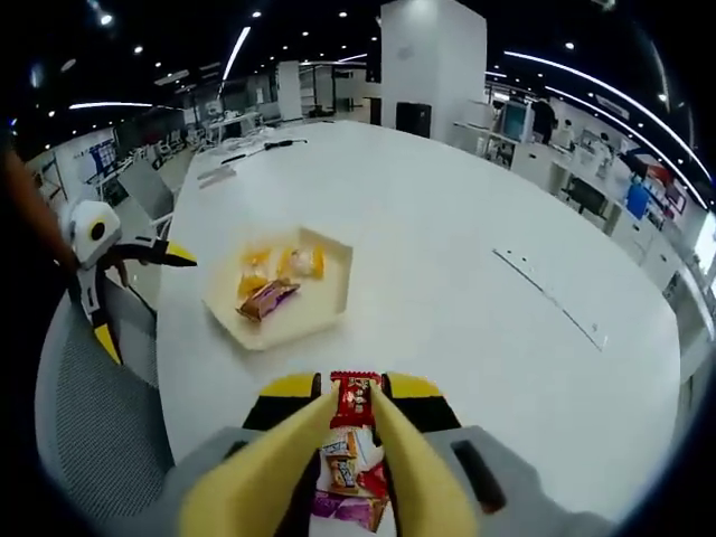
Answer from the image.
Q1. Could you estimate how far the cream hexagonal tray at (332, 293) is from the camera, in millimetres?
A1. ~311 millimetres.

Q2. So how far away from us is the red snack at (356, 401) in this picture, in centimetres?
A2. ~11 centimetres.

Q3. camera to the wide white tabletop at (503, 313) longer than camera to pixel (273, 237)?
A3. No.

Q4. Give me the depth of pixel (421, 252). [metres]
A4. ~0.38 metres.

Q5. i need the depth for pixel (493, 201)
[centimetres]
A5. ~54 centimetres.

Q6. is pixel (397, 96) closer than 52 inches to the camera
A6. No.

